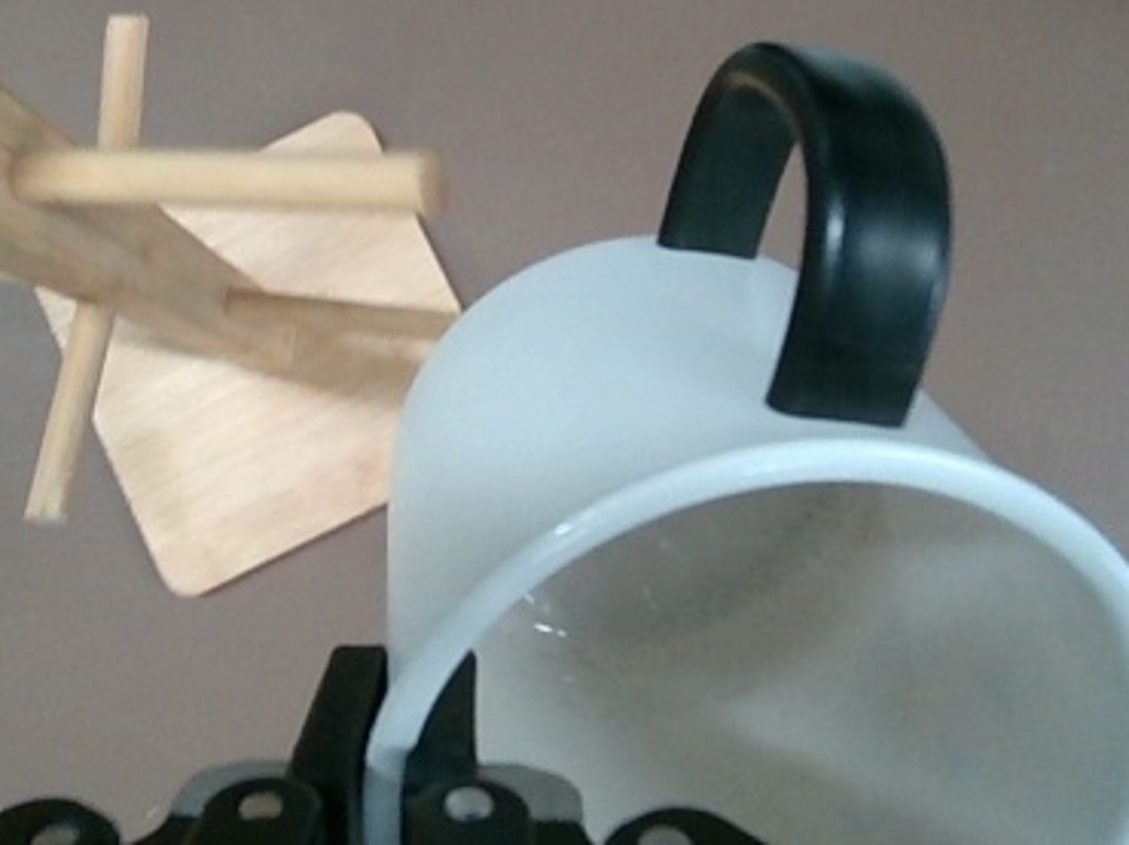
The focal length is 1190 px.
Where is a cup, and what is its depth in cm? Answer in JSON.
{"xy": [743, 590], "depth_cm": 21.9}
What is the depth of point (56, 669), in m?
0.497
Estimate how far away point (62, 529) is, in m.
0.505
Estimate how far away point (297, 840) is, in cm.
11.2
